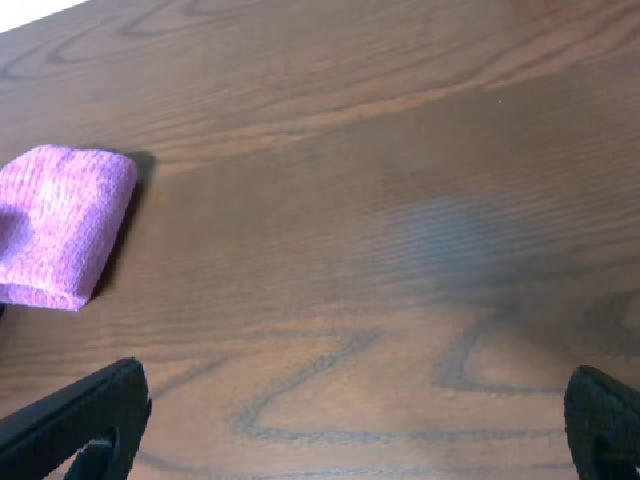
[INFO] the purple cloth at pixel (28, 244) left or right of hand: Left
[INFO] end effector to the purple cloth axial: 25.7 cm
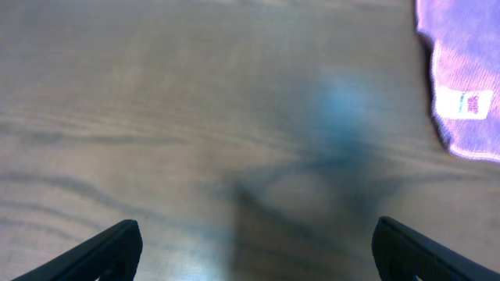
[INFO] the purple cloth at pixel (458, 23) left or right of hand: Right
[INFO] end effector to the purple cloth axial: 20.7 cm
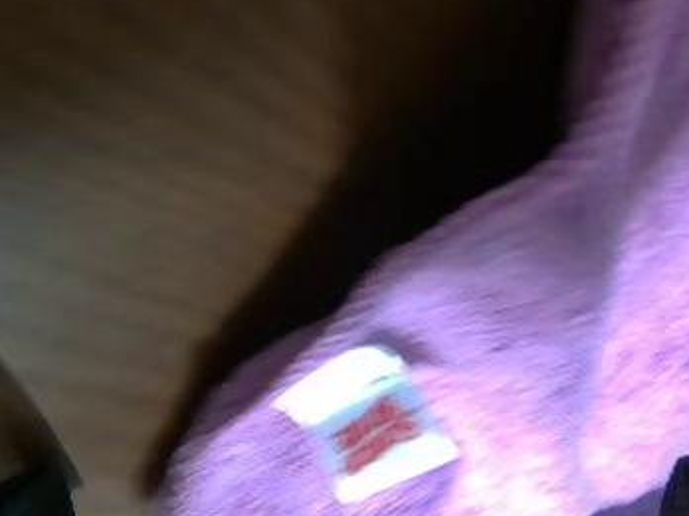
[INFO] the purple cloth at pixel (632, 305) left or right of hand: Right
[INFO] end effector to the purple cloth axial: 5.6 cm
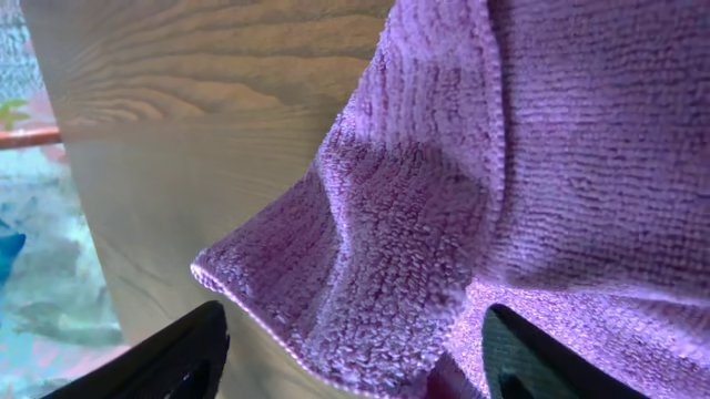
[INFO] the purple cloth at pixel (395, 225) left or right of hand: Right
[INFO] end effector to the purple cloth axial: 1.6 cm
